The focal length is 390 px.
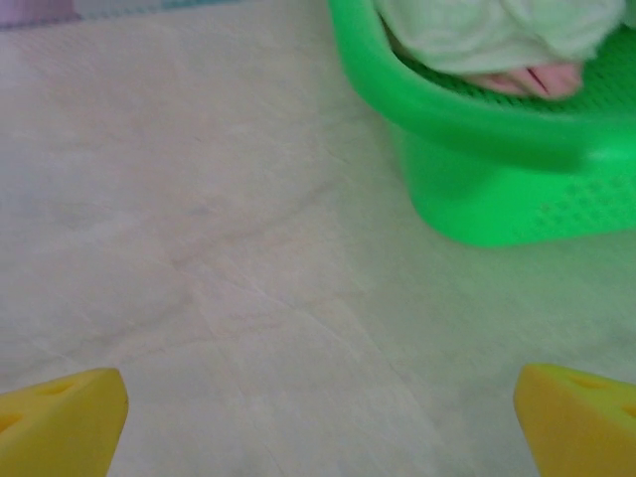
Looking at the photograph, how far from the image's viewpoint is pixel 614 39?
0.820 feet

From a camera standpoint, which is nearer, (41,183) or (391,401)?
(391,401)

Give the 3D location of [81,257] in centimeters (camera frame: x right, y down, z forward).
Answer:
(-12.3, 1.0, 20.5)

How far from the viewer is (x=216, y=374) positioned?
0.163 meters

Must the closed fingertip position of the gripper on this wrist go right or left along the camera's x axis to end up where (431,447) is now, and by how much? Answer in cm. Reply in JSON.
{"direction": "right", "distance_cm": 4.1}

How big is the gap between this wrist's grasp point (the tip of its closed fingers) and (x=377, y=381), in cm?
7.1

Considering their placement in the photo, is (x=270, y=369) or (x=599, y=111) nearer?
(x=270, y=369)

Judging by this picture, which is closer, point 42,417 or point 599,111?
point 42,417

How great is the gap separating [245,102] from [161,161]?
7.2 cm

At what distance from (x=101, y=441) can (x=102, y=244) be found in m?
0.148

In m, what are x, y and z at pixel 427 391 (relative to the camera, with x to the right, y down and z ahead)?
(0.045, 0.059, 0.152)

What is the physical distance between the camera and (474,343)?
0.161 m

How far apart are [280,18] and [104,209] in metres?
0.227

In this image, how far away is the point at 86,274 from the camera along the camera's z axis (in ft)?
0.651

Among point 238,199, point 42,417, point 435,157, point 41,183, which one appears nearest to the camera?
point 42,417

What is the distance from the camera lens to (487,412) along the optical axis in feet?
0.476

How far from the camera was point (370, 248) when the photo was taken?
0.192 metres

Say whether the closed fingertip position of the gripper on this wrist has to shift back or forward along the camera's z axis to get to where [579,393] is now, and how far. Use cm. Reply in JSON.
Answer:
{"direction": "back", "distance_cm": 2.0}

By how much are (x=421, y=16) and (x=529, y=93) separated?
79 millimetres

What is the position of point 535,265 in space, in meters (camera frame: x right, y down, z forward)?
(0.102, 0.012, 0.178)

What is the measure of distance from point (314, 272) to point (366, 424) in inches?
2.76

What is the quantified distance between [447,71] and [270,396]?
0.665 ft

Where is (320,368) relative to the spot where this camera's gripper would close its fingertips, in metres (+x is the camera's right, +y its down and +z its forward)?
(0.001, 0.018, 0.068)

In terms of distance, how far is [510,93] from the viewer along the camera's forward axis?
0.234m

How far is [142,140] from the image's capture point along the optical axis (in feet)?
0.843

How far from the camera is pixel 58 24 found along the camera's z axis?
0.393 metres

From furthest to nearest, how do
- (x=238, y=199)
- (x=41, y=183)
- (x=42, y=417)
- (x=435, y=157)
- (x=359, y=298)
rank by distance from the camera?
1. (x=41, y=183)
2. (x=238, y=199)
3. (x=359, y=298)
4. (x=435, y=157)
5. (x=42, y=417)
